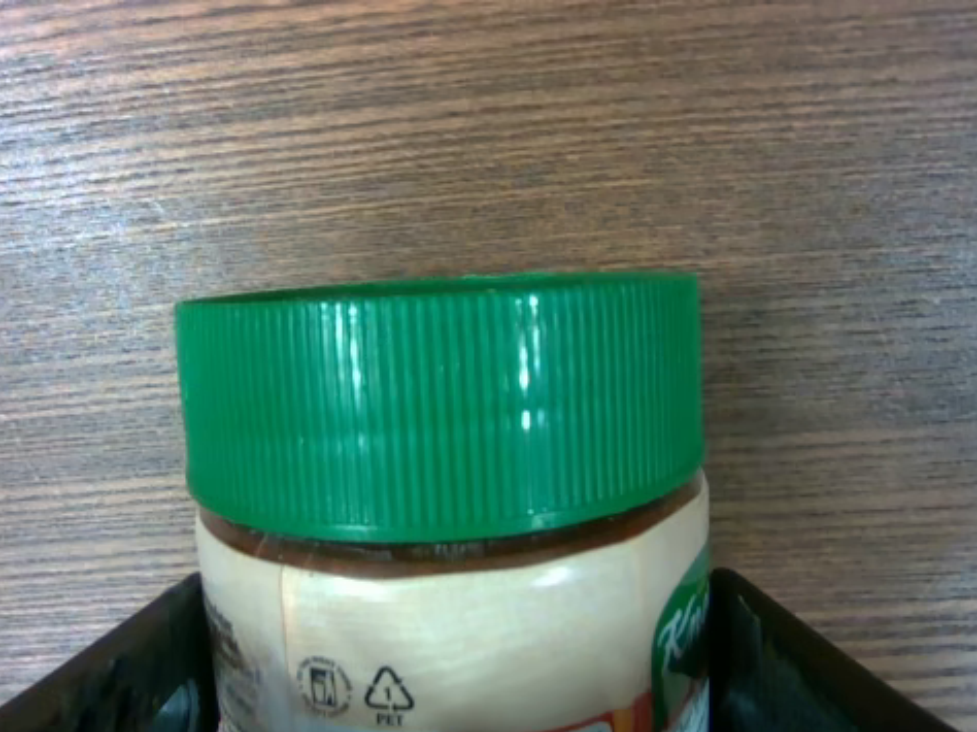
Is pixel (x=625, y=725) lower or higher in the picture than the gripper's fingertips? In the picture, pixel (x=625, y=725) appears lower than the gripper's fingertips.
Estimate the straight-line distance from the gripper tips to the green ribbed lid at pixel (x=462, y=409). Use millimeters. 45 mm, roughly.
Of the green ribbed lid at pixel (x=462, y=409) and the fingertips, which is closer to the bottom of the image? The fingertips are nearer the bottom of the image than the green ribbed lid at pixel (x=462, y=409).
